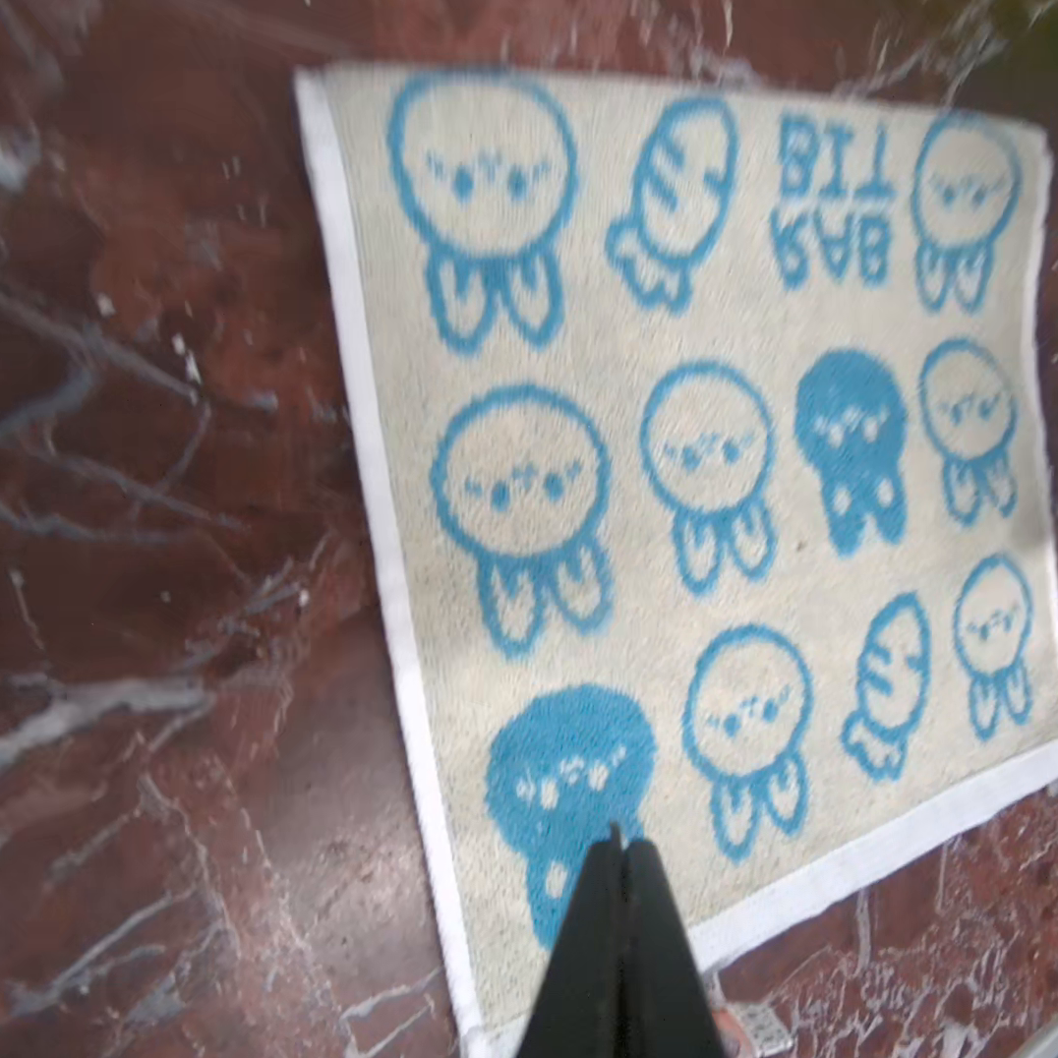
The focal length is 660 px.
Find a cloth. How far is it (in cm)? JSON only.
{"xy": [687, 304], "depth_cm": 20.9}
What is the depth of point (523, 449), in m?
0.187
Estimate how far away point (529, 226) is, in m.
0.187
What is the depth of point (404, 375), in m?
0.173
